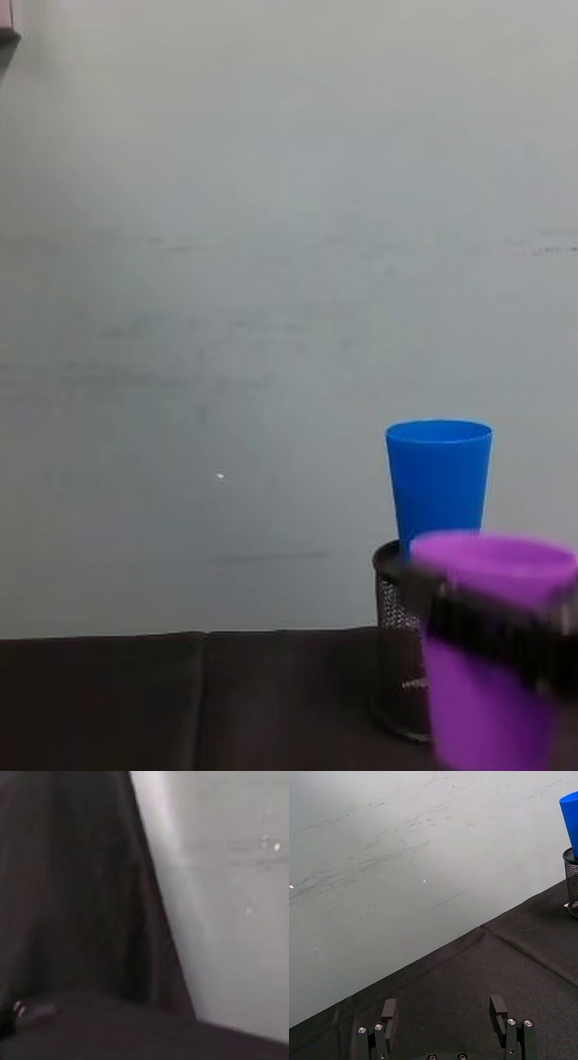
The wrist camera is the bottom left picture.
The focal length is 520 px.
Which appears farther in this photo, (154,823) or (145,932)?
(154,823)

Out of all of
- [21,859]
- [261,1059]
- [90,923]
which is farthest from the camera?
[90,923]

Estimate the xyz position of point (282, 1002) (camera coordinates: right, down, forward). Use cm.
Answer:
(26.0, 16.3, 94.5)

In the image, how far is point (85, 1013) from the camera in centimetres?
79.6

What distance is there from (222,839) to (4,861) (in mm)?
374

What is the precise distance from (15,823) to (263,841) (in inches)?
16.05

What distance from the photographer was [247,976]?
1.00m

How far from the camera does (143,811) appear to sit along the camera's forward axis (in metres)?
1.09

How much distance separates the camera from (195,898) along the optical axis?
1.05 metres

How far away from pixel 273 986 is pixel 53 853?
1.508 feet

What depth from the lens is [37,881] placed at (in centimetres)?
90.9

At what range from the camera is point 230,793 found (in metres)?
0.91

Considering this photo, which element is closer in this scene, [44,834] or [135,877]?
[44,834]

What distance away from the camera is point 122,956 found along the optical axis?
3.239ft

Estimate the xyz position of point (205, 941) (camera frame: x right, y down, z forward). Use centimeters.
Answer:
(12.7, 5.5, 107.1)

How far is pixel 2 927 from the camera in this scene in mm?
886

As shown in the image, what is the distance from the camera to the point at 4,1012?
44.3 cm

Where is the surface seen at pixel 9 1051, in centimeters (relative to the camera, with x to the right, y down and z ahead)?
(-17.7, 18.2, 71.0)

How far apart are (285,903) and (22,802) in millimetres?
464

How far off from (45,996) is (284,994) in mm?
427

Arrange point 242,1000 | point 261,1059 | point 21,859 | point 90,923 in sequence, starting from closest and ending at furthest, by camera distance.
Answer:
point 261,1059 → point 21,859 → point 90,923 → point 242,1000

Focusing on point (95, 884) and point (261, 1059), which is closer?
point (261, 1059)

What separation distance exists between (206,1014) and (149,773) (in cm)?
51.8
